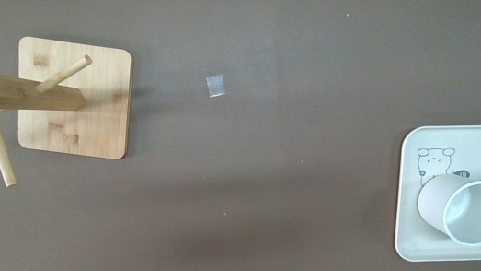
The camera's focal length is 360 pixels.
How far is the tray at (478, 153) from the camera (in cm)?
58.8
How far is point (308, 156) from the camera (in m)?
0.552
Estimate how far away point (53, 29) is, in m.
0.509
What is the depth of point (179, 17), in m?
0.510
